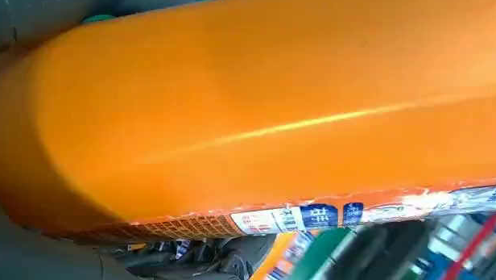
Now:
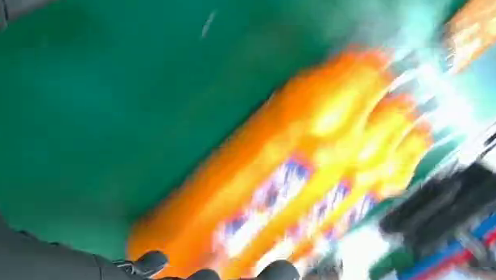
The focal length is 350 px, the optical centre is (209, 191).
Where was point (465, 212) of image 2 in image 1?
[398, 257]
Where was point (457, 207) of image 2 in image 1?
[390, 253]
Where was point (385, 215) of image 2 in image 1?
[330, 269]
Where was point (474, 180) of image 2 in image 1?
[398, 227]
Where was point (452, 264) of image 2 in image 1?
out of view
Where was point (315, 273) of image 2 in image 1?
out of view
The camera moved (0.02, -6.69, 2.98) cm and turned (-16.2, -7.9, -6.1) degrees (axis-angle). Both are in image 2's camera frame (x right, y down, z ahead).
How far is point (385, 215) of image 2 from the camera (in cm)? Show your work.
Same point in image 1: (330, 269)
Lens distortion: small
With the camera's turn undone = (330, 269) rotated by (16.2, 7.9, 6.1) degrees = (379, 186)
Parallax in y = 186 - 215 = -29 px
Pixels from centre = 186 - 191 = -5 px
Depth = (focal length * move down - pixels from centre * move ahead) / parallax = (350 * (-6.69) - (-5) * 2.98) / (-29) = (-2341.5 - (-14.9)) / (-29) = -2326.6 / (-29) = 80.2 cm
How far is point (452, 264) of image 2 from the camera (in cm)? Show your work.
Same point in image 1: out of view, so can't triangulate
Depth: about 210.5 cm
